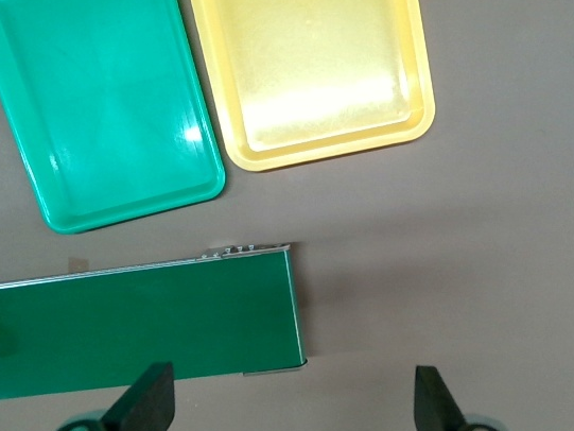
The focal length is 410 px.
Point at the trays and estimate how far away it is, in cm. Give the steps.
Pixel: (100, 107)
Endpoints: (5, 110), (192, 58)
Size in pixels = sqrt((192 - 5)^2 + (110 - 58)^2) = 194 px
Actual size: about 24.9 cm
Depth = focal length * actual size / size in pixels = 410 * 24.9 / 194 = 52.6 cm
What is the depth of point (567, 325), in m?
0.571
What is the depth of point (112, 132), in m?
0.542
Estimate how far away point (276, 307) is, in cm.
50.7
